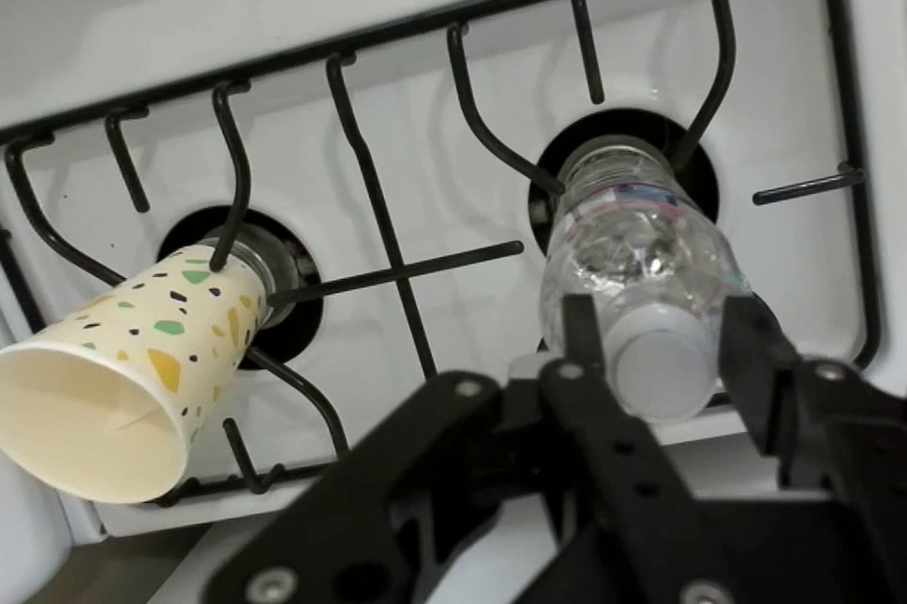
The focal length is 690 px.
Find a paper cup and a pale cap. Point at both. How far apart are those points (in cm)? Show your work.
Paper cup: at (166, 332), depth: about 29.5 cm
Pale cap: at (663, 377), depth: about 16.7 cm
Gap across the image: about 18.9 cm
Depth gap = 29.5 - 16.7 = 12.8 cm
Total distance = sqrt(gap across the image^2 + depth gap^2) = sqrt(18.9^2 + 12.8^2) = 22.8 cm
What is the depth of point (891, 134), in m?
0.325
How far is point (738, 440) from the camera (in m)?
0.428
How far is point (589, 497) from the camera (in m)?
0.091
